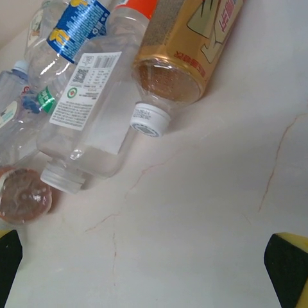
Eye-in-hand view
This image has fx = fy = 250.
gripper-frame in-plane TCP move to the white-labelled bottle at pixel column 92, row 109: Left 4.4 centimetres / up 0.7 centimetres.
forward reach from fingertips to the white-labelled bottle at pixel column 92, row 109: 14.8 centimetres.
